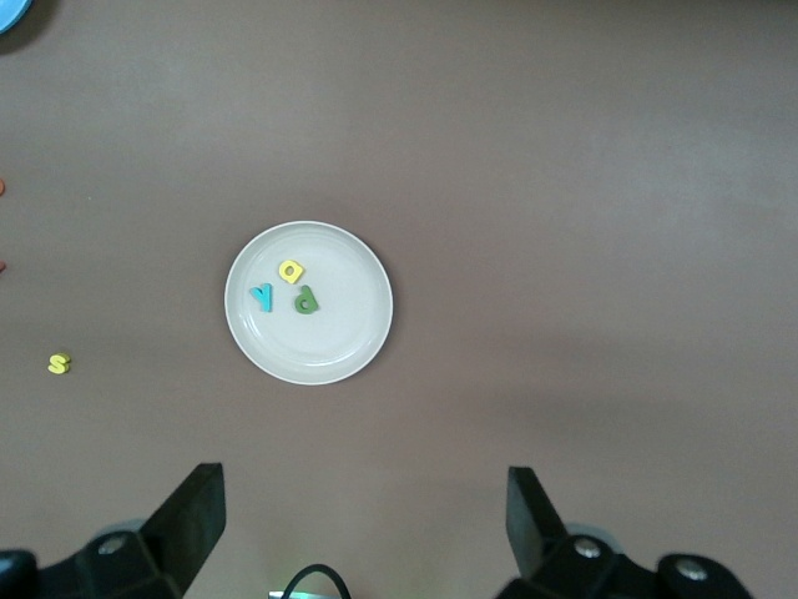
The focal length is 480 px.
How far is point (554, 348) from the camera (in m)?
0.609
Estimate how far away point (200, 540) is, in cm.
13.2
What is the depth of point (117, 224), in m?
0.574
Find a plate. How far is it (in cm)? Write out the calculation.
Pixel: (312, 330)
Edge pixels: (225, 303), (392, 303)
Size in pixels = 392 − 225 = 167 px
Real size ≈ 19.9 cm
Depth = focal length × real size ÷ size in pixels = 480 × 19.9 ÷ 167 = 57.2 cm
